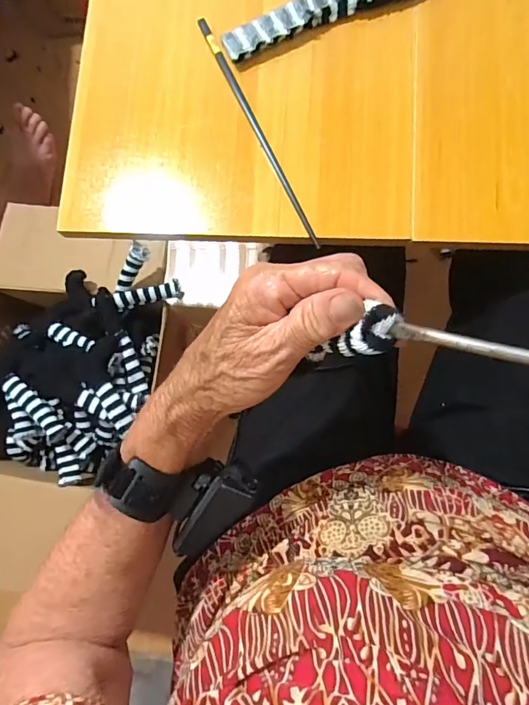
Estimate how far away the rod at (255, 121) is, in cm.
36.2
